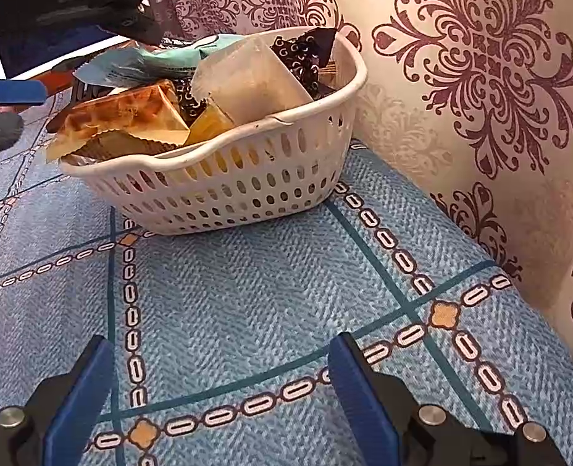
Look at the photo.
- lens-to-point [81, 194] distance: 26.8 cm.
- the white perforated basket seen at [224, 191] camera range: 17.0 cm.
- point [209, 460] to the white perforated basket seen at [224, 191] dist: 11.4 cm.
